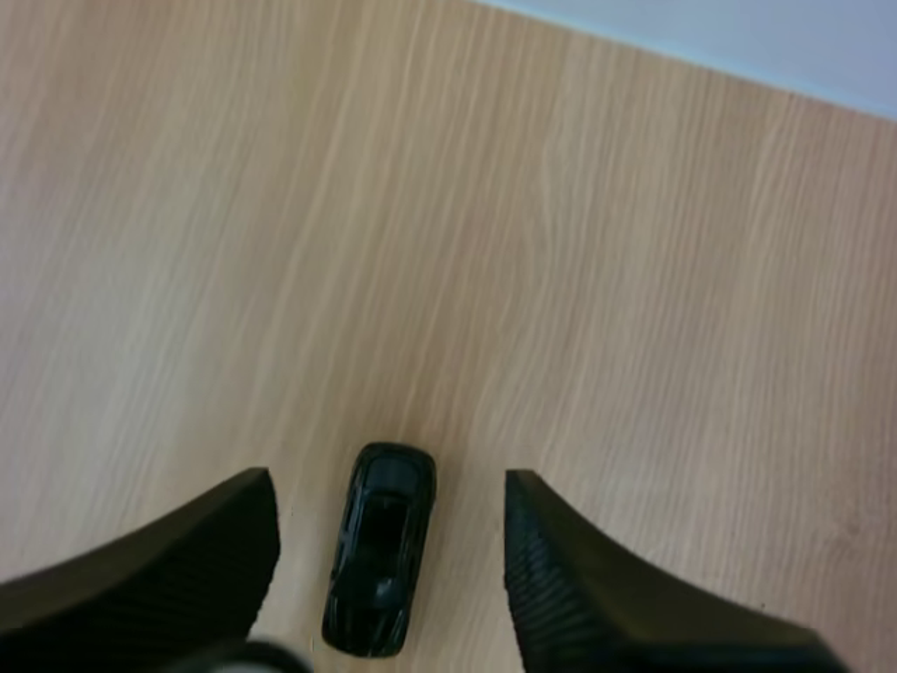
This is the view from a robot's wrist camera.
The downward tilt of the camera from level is 83 deg.
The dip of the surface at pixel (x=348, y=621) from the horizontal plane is 10 deg.
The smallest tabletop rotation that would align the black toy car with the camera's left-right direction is 78 deg.
